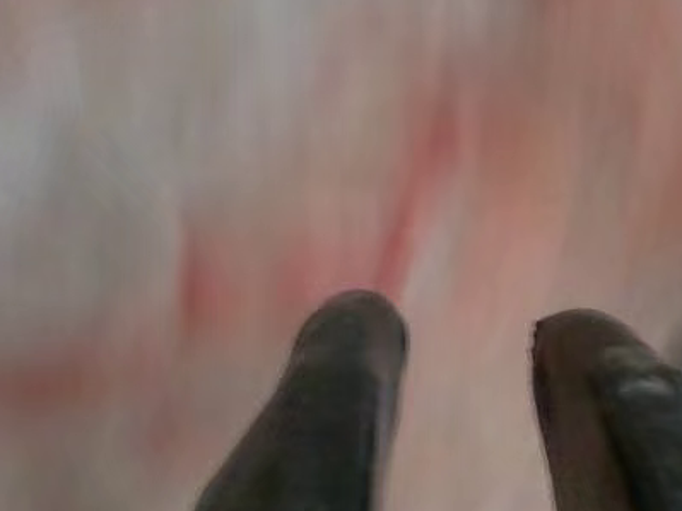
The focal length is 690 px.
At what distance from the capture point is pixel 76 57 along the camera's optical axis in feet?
0.51

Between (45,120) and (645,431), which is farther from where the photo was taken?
(45,120)

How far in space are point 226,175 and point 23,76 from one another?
2.08 inches

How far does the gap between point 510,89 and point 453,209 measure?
4.5 centimetres

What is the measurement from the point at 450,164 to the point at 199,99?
82mm

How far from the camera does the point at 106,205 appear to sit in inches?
7.23

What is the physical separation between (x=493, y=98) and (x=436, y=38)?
31 millimetres

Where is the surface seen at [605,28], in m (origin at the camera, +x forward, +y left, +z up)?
(0.200, -0.078, 0.067)

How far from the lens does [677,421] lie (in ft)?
0.20

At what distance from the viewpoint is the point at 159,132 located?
0.17 metres

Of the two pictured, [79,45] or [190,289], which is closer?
[79,45]

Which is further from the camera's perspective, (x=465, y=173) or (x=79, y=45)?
(x=465, y=173)

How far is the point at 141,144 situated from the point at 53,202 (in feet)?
0.09

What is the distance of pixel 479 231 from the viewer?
242mm

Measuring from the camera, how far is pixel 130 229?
192mm

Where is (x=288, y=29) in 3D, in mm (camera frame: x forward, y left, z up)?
(167, 12, 53)

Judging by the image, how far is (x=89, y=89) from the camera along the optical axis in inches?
6.35

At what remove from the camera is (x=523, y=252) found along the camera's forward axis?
0.26 meters

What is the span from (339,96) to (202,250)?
6.0 cm

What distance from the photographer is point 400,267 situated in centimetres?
24.1

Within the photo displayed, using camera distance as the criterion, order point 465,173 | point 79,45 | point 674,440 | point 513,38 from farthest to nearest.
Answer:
point 465,173 → point 513,38 → point 79,45 → point 674,440

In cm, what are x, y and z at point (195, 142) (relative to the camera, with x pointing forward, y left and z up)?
(18.0, 3.6, 2.8)

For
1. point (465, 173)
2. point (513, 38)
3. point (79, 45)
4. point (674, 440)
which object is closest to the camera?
point (674, 440)
